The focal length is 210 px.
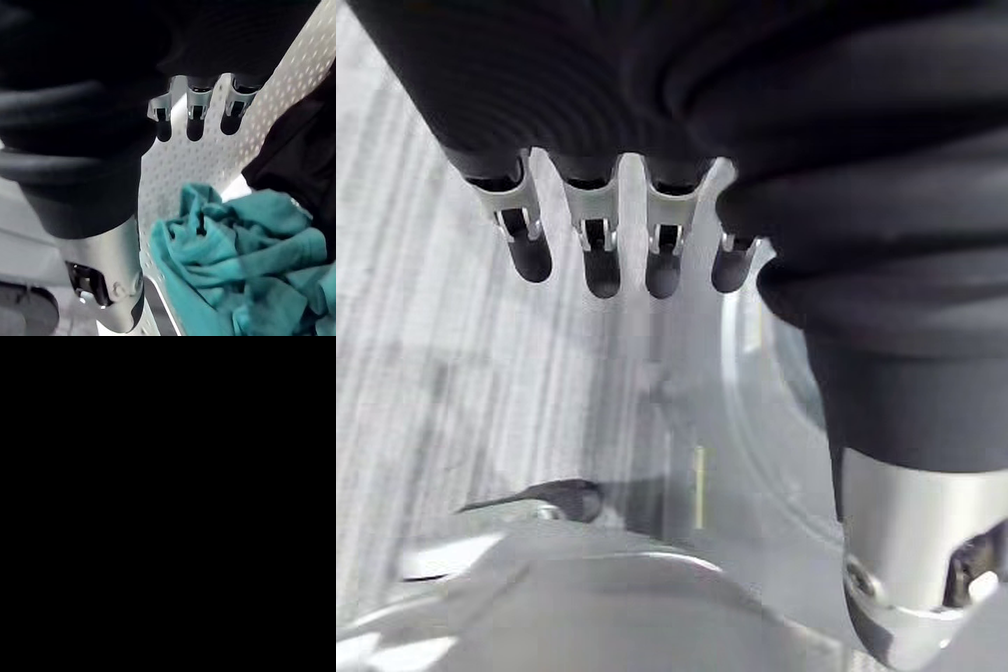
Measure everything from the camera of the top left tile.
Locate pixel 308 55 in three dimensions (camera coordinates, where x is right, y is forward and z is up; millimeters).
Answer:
(149, 234, 120)

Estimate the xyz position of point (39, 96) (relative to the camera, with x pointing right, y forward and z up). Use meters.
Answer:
(-0.025, 0.042, 0.014)

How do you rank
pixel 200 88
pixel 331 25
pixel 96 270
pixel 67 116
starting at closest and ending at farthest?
pixel 67 116, pixel 96 270, pixel 200 88, pixel 331 25

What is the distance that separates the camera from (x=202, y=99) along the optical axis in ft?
0.493

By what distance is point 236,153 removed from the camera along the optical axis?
10.47 inches

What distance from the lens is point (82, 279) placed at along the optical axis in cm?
6.6

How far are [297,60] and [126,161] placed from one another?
0.259 meters

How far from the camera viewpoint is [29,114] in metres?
0.043

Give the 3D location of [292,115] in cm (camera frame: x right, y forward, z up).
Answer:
(13.6, 24.0, 5.7)

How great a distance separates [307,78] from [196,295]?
25.4 cm

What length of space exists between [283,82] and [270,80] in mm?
17

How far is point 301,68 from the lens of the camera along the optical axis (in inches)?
9.40

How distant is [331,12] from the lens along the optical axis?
0.223 metres

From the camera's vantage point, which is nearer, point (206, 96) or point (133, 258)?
point (133, 258)

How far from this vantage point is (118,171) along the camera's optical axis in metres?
0.056

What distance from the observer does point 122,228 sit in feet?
0.212

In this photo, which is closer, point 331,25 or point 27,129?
point 27,129

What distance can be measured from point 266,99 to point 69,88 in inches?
10.03

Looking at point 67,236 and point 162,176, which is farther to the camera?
point 162,176

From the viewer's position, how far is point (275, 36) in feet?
0.207

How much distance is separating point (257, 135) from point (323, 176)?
0.283ft

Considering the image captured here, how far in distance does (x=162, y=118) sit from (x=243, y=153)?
15.1 cm

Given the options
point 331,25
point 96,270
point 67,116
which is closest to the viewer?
point 67,116
